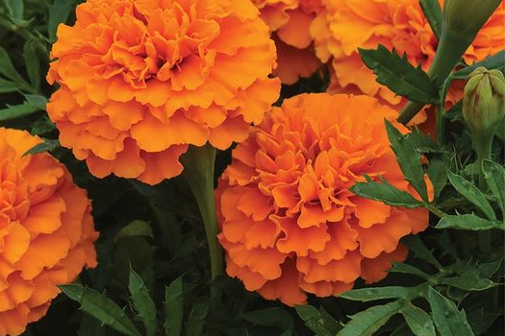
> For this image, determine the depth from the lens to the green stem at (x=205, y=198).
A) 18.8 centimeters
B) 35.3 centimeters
B)
